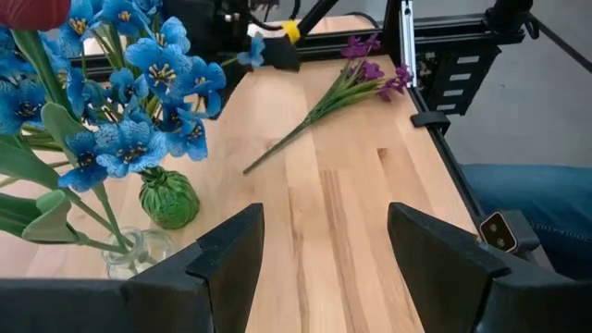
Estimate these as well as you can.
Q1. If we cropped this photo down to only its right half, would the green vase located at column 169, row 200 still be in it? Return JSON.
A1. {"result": "no"}

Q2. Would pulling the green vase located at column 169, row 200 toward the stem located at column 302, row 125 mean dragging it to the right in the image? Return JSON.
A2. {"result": "yes"}

